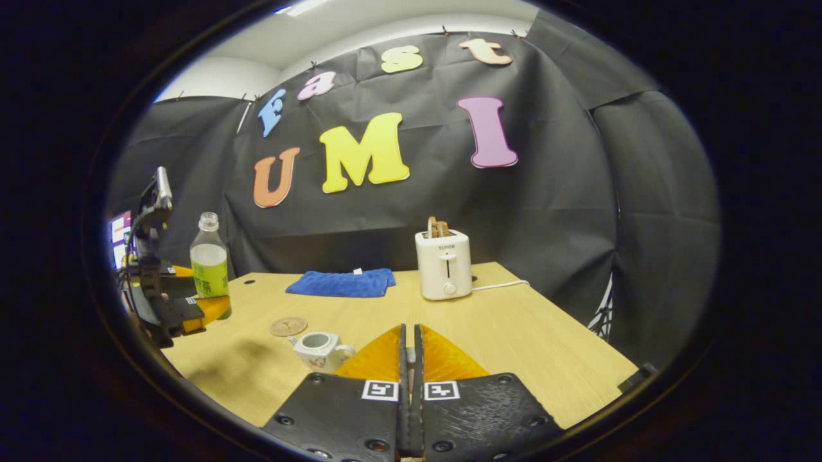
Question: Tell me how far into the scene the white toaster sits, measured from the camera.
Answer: 17.6 inches

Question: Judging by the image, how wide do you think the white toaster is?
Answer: 4.7 inches

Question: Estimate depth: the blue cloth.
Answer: 23.3 inches

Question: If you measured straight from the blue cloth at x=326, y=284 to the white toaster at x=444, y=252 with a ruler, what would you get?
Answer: 15.6 inches

